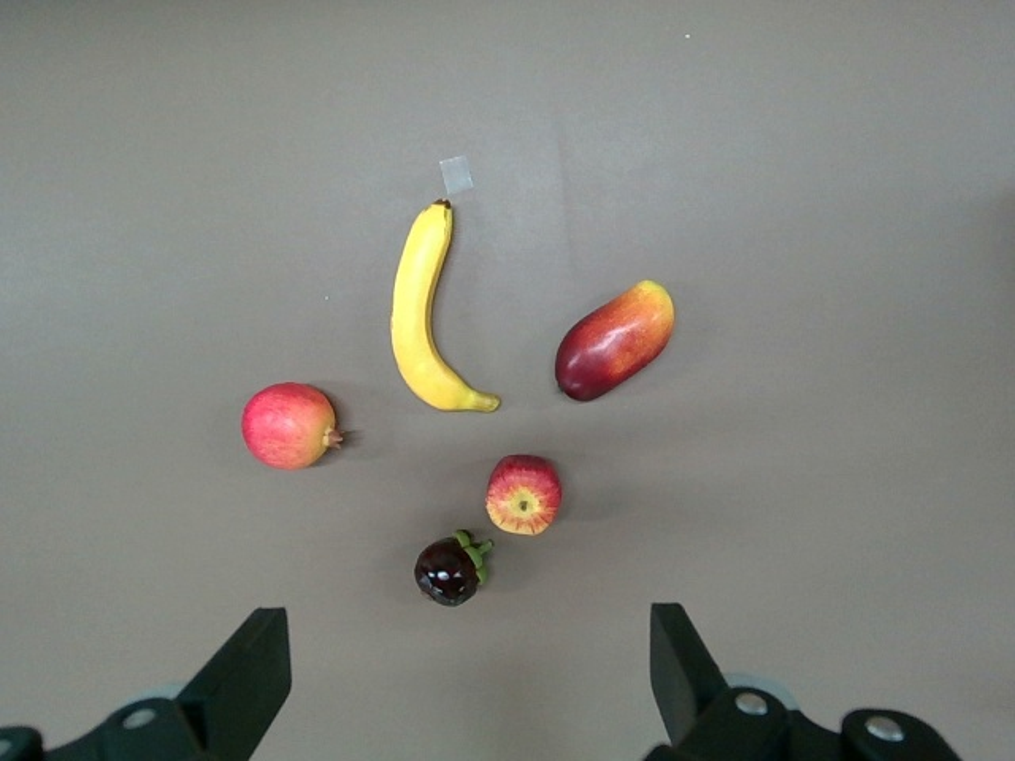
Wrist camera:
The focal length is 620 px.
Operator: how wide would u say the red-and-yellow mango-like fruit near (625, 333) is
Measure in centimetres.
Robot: ~6.2 centimetres.
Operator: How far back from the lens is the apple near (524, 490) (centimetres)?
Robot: ~52.3 centimetres.
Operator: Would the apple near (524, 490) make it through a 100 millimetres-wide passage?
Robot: Yes.
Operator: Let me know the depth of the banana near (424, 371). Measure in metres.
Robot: ~0.540 metres.
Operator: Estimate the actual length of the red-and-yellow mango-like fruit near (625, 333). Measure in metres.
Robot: ~0.115 metres.
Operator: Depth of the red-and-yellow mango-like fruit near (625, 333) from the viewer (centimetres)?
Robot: ~50.3 centimetres.
